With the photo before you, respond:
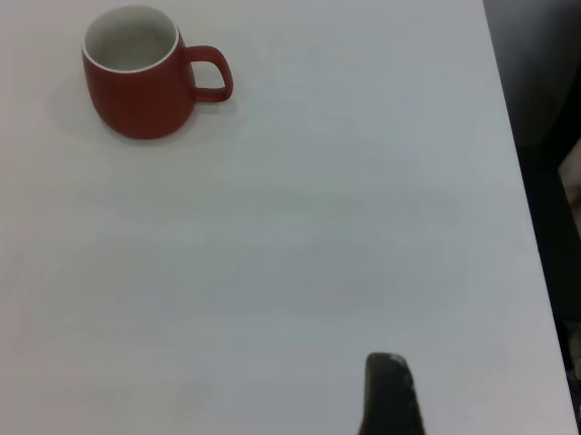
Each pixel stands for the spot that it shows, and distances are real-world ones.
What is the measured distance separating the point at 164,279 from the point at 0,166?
18.4 cm

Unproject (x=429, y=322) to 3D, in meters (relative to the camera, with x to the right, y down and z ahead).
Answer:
(0.110, 0.083, 0.487)

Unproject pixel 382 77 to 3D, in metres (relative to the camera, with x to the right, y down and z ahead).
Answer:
(0.091, -0.139, 0.612)

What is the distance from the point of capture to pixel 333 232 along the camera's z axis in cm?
52.4

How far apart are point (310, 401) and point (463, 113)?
1.026 feet

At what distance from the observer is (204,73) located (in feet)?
1.981

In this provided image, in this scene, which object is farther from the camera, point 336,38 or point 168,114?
point 336,38

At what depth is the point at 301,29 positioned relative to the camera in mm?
639

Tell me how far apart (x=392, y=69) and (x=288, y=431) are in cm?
36.4

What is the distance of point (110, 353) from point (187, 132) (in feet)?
0.700

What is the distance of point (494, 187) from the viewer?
0.554 m

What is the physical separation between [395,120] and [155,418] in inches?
13.39

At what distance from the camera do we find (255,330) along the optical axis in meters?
0.478

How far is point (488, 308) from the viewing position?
49.6 cm

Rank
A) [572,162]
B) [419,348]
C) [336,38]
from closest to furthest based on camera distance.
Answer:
[419,348] → [336,38] → [572,162]

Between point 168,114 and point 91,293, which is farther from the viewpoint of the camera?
point 168,114

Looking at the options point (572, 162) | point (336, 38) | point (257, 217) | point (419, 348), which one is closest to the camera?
point (419, 348)

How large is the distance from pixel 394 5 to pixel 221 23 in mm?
184

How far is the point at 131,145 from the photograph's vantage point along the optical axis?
21.96 inches

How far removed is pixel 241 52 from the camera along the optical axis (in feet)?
2.032

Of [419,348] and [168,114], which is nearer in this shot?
[419,348]

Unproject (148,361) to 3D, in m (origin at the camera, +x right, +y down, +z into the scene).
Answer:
(-0.107, 0.109, 0.462)

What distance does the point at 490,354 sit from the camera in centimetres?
47.7
